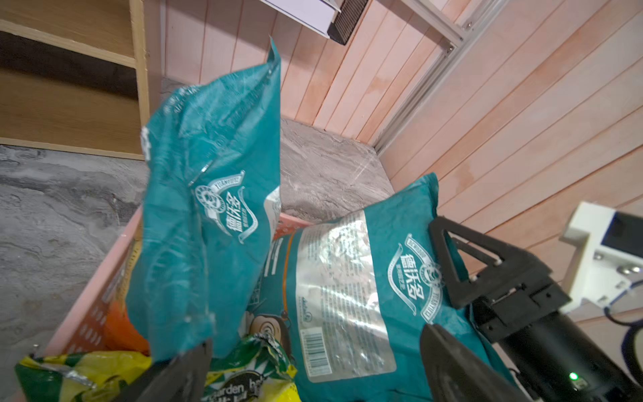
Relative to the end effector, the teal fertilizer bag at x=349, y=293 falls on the right.
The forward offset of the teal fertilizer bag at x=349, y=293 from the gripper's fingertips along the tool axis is 9.6 centimetres.
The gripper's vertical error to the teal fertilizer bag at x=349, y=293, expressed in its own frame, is 8.1 centimetres down.
